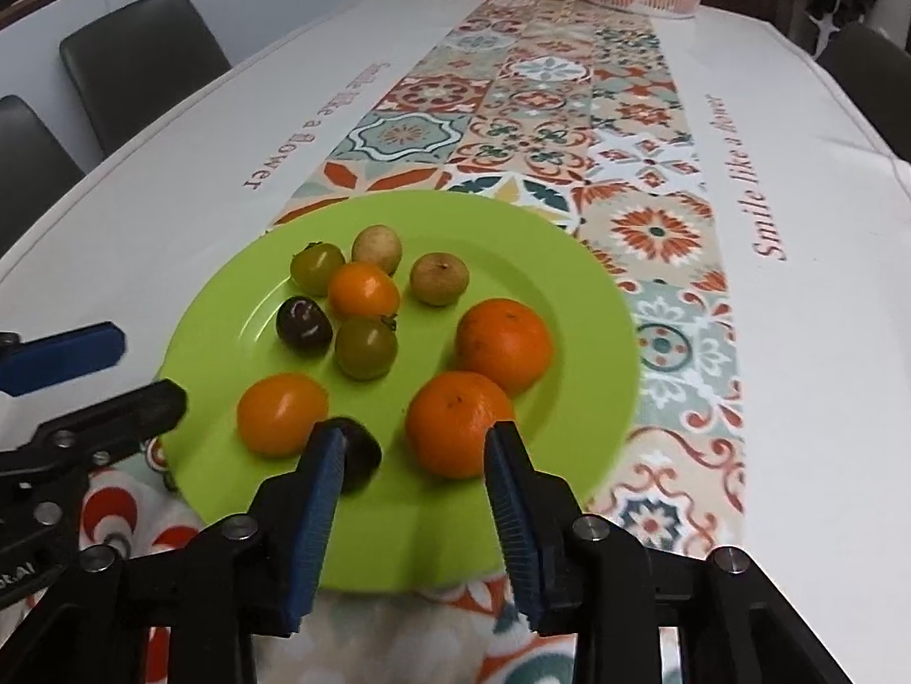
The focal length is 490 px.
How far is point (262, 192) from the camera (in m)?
0.35
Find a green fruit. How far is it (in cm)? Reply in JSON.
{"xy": [315, 262], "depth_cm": 24.3}
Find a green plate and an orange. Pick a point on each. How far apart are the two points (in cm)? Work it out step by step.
Green plate: pixel (416, 528), depth ~ 15.7 cm
Orange: pixel (452, 413), depth ~ 16.3 cm
Offset across the image ~ 4.2 cm
Depth offset = 16.3 - 15.7 = 0.6 cm
Distance = sqrt(offset across the image**2 + depth offset**2) = sqrt(4.2**2 + 0.6**2) = 4.2 cm
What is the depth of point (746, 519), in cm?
15.0
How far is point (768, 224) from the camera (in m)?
0.27
